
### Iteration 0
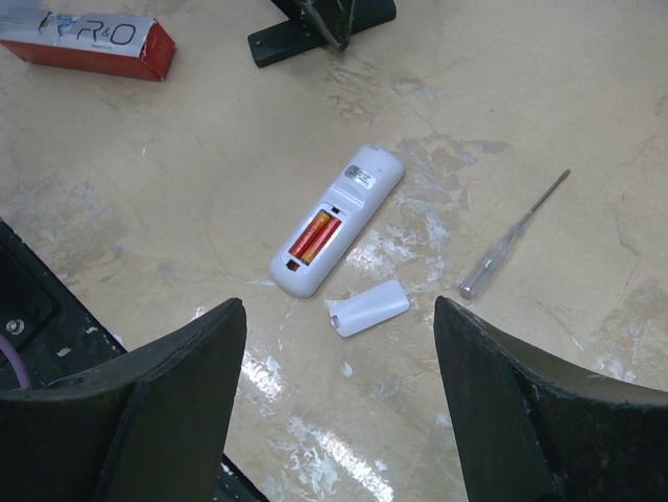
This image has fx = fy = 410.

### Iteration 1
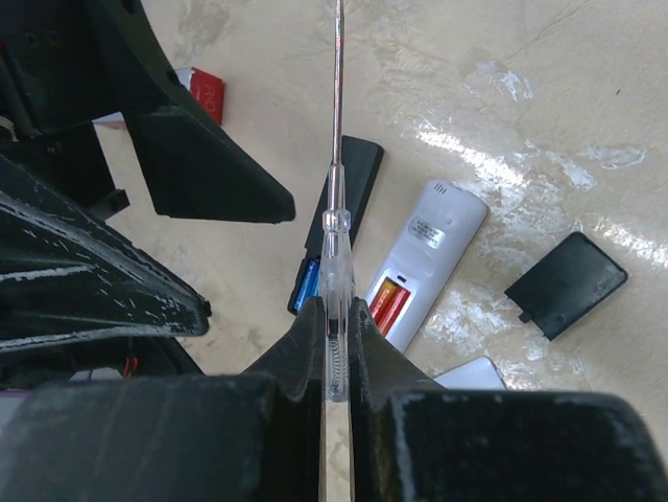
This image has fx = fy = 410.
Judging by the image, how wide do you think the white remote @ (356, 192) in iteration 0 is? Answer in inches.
About 1.7 inches, judging by the image.
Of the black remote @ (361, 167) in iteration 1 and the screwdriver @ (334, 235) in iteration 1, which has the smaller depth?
The screwdriver is nearer the lens.
